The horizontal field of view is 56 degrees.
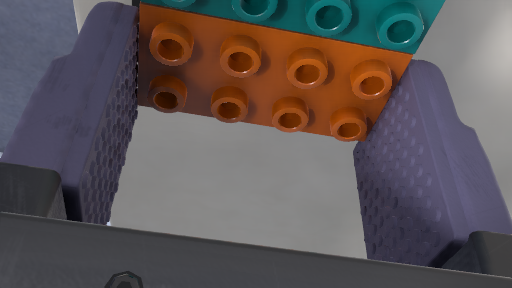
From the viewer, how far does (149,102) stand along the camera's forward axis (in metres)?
0.121

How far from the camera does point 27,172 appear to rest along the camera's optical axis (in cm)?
7.5

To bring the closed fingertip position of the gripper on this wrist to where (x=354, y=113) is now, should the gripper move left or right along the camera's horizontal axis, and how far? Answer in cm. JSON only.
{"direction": "right", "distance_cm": 2.4}

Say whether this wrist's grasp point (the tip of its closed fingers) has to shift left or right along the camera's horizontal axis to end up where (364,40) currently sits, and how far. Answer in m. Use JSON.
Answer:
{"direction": "right", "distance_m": 0.024}

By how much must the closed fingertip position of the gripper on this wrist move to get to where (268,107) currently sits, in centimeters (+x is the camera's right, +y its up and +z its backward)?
(0.2, -0.5, 0.4)

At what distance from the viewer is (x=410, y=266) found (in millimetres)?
72

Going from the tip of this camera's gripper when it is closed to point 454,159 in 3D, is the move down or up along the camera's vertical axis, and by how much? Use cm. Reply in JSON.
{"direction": "down", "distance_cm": 1.8}

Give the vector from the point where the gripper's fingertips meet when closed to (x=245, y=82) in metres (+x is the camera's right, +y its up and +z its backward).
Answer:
(-0.004, 0.000, 0.010)

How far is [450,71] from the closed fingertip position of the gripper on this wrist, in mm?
145

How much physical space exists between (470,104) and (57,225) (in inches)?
9.38

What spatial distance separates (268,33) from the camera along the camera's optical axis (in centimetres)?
10.9

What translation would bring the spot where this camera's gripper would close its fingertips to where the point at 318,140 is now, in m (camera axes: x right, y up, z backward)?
(0.035, -0.013, -0.149)

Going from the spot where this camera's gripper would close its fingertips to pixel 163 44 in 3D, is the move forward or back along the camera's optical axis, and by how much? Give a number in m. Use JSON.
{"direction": "back", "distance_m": 0.019}

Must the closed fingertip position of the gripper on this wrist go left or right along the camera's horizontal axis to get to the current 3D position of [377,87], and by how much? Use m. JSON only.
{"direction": "right", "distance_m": 0.028}

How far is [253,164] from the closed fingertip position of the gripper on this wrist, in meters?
0.170

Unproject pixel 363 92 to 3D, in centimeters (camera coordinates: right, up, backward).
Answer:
(2.6, 1.3, -11.7)

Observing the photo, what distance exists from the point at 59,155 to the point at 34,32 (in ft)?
3.980

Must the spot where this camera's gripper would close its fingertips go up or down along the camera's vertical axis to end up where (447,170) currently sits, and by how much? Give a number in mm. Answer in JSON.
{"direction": "down", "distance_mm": 20}

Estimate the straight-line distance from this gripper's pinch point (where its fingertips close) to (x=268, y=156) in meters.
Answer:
0.163

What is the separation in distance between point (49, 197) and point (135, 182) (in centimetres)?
24.8
